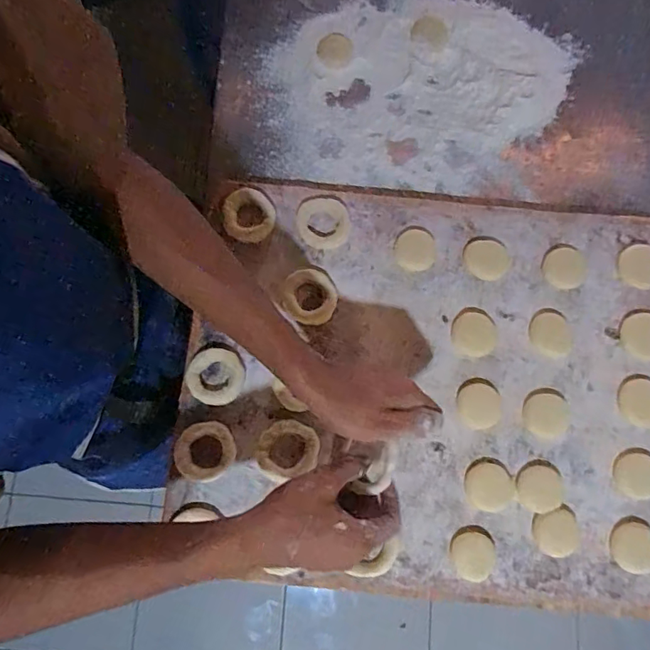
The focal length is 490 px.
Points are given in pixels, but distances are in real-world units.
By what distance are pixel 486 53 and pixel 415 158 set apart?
0.160m

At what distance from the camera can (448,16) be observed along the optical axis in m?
0.616

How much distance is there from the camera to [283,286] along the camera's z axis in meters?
0.530

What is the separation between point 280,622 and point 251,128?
49.61 inches

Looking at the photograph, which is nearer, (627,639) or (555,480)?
(555,480)

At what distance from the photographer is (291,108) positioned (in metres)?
0.607

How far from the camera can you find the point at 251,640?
4.290 ft

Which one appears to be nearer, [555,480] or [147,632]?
[555,480]

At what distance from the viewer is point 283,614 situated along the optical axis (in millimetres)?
1318

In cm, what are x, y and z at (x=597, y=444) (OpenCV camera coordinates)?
(28.3, 12.4, 50.8)

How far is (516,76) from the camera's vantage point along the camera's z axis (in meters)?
0.599

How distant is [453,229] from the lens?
1.806 ft

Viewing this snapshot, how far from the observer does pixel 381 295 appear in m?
0.536

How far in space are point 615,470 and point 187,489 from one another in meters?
0.437

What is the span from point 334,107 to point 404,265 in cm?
22.6

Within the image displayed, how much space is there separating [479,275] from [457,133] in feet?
0.610

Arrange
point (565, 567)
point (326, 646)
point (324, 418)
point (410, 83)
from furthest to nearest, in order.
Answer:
point (326, 646)
point (410, 83)
point (565, 567)
point (324, 418)

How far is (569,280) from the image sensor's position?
21.28 inches

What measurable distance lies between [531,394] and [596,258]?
6.80 inches

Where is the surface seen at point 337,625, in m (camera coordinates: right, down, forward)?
(0.033, 0.800, 1.301)

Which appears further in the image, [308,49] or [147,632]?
[147,632]

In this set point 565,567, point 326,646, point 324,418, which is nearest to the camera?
point 324,418

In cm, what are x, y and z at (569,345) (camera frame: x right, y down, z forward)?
(26.4, 2.2, 52.9)
